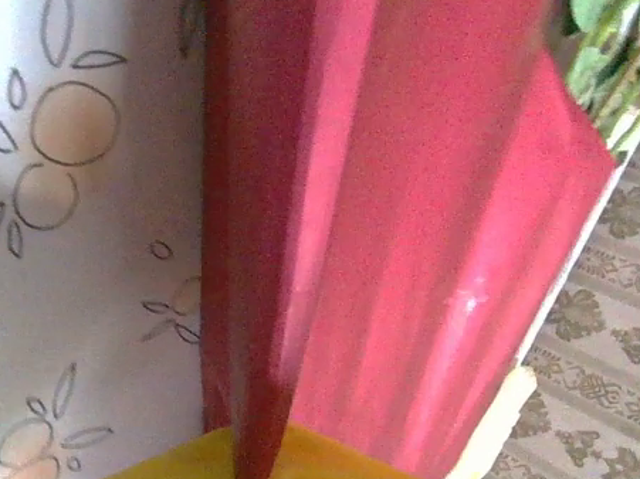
> Which horizontal and vertical shift centers the end effector on the paper @ (x=392, y=189)?
right by 1.3 inches / up by 1.1 inches
> Along the line the hand is pointing, how far ahead of the fingertips does the paper @ (x=392, y=189) lie?
2.2 inches
